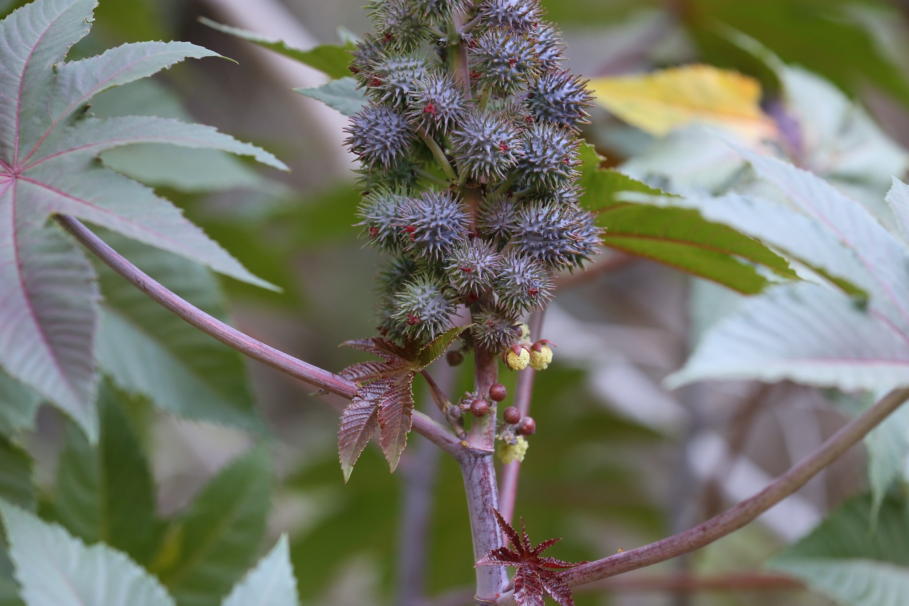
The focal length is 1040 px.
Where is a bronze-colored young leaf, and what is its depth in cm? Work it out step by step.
Position in the image: (385, 395)
Endpoints: (344, 475), (456, 326)
Apparent span = √((456 − 344)² + (475 − 326)²) = 186 px
Real span ≈ 5.1 cm
Distance = focal length × real span ÷ apparent span = 1040 × 5.1 ÷ 186 = 28.5 cm
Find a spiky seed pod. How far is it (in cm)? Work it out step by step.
Position in the image: (552, 233)
Endpoints: (515, 225), (595, 244)
Apparent span = √((595 − 515)² + (244 − 225)²) = 82 px
Real span ≈ 2.3 cm
Distance = focal length × real span ÷ apparent span = 1040 × 2.3 ÷ 82 = 29.2 cm
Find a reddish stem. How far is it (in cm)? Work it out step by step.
Position in the image: (241, 338)
Endpoints: (55, 218), (456, 454)
Apparent span = √((456 − 55)² + (454 − 218)²) = 465 px
Real span ≈ 12.5 cm
Distance = focal length × real span ÷ apparent span = 1040 × 12.5 ÷ 465 = 28.0 cm
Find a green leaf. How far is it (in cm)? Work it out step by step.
Position in the image: (673, 232)
Endpoints: (579, 184), (793, 276)
Apparent span = √((793 − 579)² + (276 − 184)²) = 233 px
Real span ≈ 7.9 cm
Distance = focal length × real span ÷ apparent span = 1040 × 7.9 ÷ 233 = 35.3 cm
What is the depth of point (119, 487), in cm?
46.5
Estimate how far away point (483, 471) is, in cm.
29.4
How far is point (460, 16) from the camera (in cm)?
30.1
